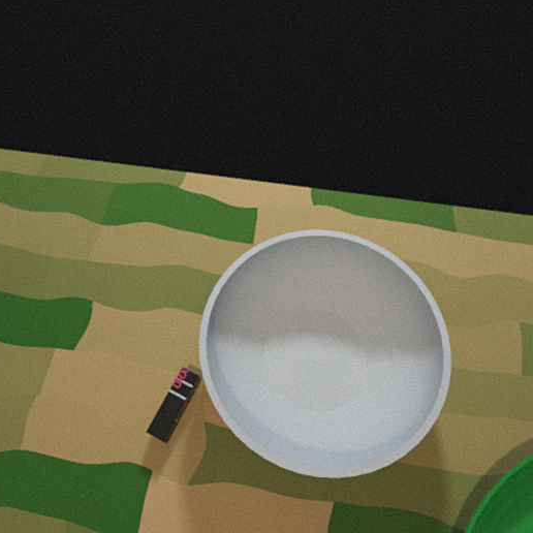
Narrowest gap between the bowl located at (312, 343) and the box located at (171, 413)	1.5 cm
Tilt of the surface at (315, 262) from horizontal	53 deg
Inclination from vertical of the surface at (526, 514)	90 deg
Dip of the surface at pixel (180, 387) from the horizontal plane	0 deg
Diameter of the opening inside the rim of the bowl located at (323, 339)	15.8 cm
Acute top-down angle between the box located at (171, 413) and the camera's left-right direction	64 deg
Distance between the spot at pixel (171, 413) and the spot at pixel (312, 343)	11.8 cm
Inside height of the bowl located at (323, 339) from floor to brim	5.3 cm
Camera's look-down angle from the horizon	66 deg
